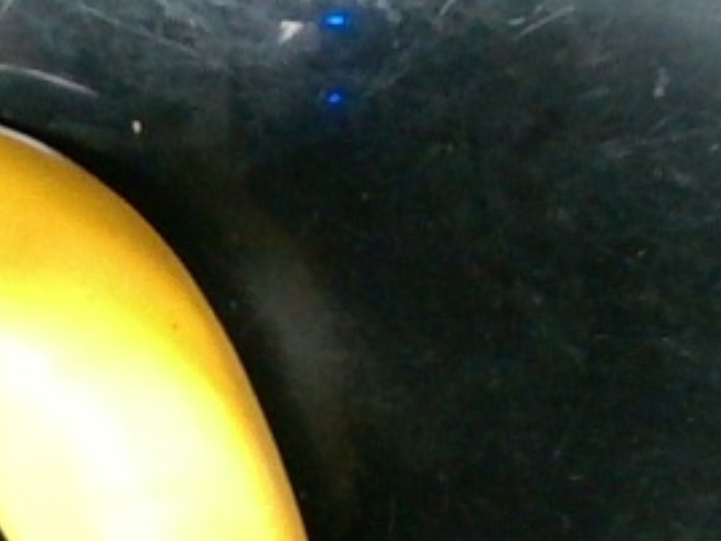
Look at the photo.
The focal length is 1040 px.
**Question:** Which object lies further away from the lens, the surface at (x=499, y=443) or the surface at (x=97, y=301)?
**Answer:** The surface at (x=499, y=443).

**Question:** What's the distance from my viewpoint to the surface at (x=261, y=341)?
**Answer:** Approx. 16.2 cm.

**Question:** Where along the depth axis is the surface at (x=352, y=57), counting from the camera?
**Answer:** Approx. 15.1 cm.

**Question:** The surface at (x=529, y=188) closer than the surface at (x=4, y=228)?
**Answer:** No.

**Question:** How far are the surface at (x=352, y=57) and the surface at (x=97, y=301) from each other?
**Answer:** Approx. 5.7 cm.

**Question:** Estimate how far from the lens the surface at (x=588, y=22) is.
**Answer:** Approx. 14.9 cm.

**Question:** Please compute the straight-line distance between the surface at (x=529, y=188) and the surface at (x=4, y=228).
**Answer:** Approx. 7.6 cm.

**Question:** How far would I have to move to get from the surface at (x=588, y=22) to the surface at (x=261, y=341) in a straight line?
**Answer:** Approx. 6.6 cm.

